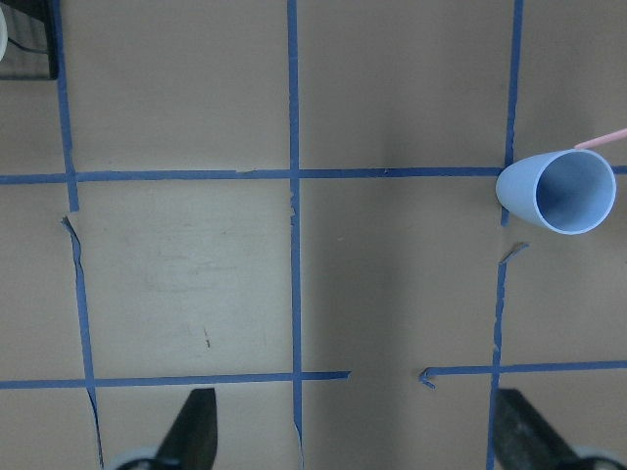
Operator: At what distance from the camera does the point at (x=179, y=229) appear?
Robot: 50.2 cm
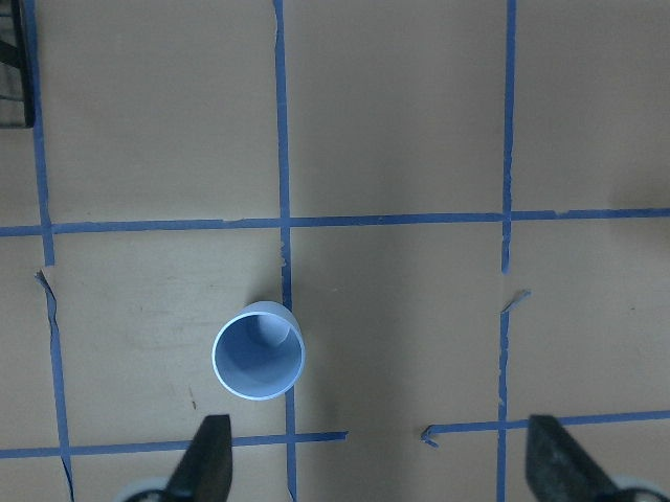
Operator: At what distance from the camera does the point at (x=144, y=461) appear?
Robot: 52.4 cm
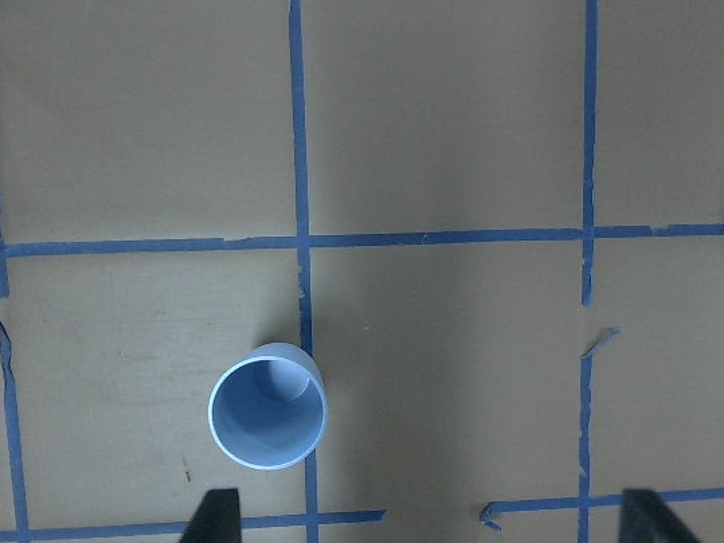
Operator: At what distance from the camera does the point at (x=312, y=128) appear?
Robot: 50.2 cm
